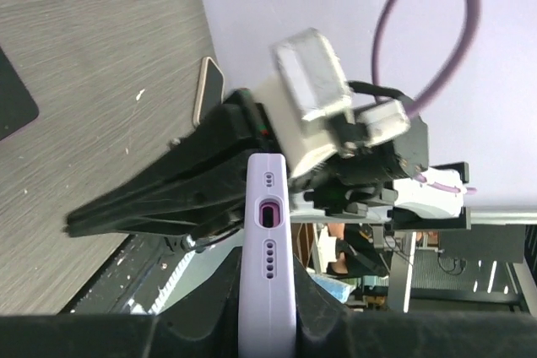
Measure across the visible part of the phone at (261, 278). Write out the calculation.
Actual size ≈ 1.2 cm
Edge pixels: (240, 278), (293, 278)
Size in pixels = 293 − 240 = 53 px
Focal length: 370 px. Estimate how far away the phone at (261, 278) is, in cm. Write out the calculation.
Depth = focal length × actual size ÷ size in pixels = 370 × 1.2 ÷ 53 = 8.4 cm
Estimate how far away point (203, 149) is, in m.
0.21
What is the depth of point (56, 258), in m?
0.39
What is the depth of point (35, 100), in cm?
36.7
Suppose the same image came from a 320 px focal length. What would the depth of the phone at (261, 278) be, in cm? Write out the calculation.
Depth = focal length × actual size ÷ size in pixels = 320 × 1.2 ÷ 53 = 7.2 cm
